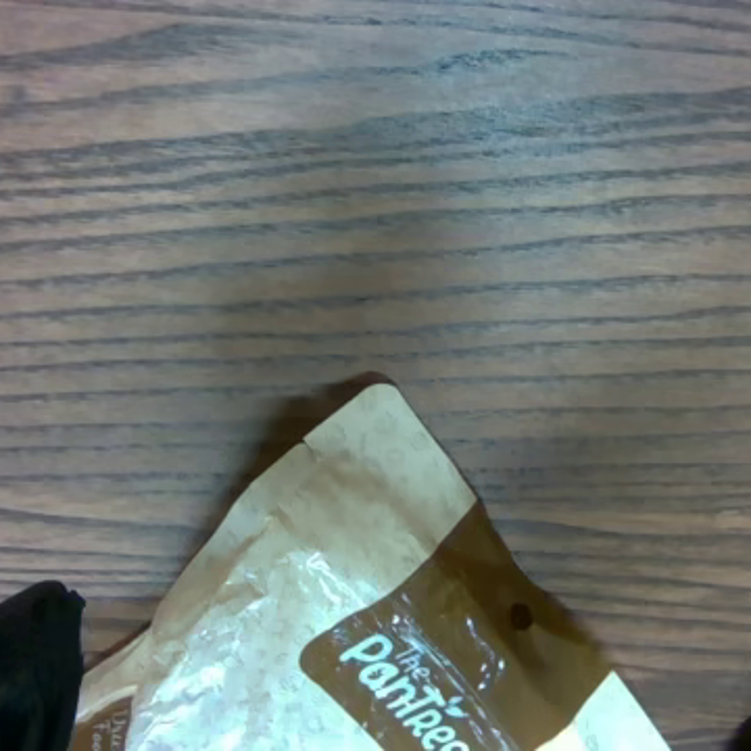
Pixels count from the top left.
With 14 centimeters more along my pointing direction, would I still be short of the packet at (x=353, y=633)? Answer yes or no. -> no
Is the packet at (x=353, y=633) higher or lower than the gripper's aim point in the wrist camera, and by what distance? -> down: 5.8 centimeters
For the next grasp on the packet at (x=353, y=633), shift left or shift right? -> left
